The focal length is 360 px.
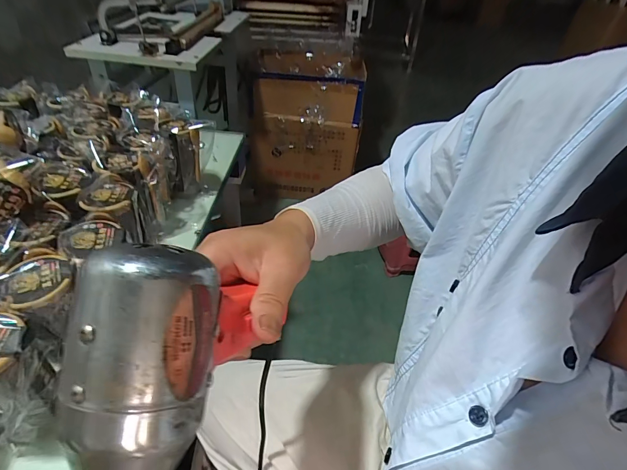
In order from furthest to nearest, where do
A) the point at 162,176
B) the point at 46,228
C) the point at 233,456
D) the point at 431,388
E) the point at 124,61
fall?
the point at 124,61
the point at 162,176
the point at 233,456
the point at 46,228
the point at 431,388

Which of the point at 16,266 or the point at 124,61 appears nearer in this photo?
the point at 16,266

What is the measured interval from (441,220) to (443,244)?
0.022 meters

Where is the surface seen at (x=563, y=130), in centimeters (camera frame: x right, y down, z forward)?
(15.0, -6.3, 21.6)

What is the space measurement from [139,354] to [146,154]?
48.5cm

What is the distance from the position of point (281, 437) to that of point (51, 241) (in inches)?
13.72

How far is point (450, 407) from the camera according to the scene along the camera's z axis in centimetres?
23.4

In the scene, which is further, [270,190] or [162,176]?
[270,190]

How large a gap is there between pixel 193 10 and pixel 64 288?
1120 mm

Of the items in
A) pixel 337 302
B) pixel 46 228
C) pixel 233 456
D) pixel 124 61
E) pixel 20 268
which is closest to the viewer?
pixel 20 268

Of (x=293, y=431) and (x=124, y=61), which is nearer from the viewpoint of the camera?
(x=293, y=431)

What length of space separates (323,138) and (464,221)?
131.9cm

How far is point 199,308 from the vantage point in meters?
0.144

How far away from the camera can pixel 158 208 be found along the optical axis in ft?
1.924

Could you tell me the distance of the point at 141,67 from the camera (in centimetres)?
84.0

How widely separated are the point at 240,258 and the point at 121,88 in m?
0.635

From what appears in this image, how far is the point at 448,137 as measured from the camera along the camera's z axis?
0.995 ft

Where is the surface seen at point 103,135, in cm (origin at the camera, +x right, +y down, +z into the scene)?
(-33.3, -15.7, 56.9)

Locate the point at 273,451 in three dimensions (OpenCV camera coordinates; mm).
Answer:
(-49, 265, 440)

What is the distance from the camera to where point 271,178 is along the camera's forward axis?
166.2 centimetres

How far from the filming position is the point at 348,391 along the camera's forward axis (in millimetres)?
448

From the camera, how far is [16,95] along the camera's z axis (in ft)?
2.174

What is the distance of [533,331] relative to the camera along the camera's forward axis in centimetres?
21.3
